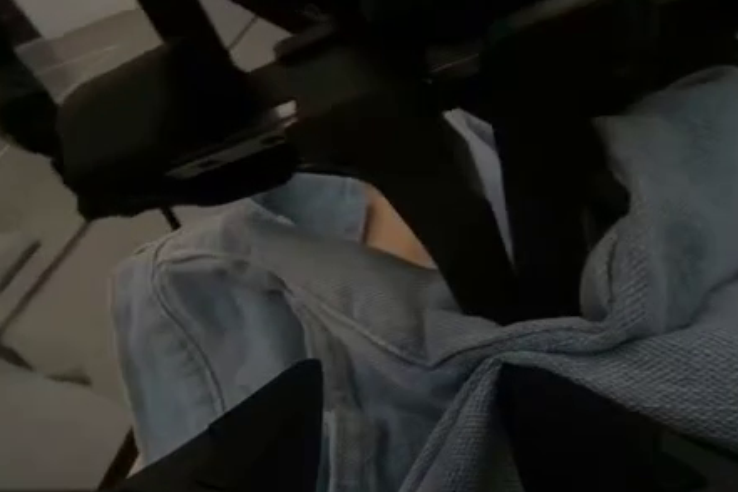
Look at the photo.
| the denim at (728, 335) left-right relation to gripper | right |
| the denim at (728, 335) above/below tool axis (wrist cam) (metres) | 0.016 up |
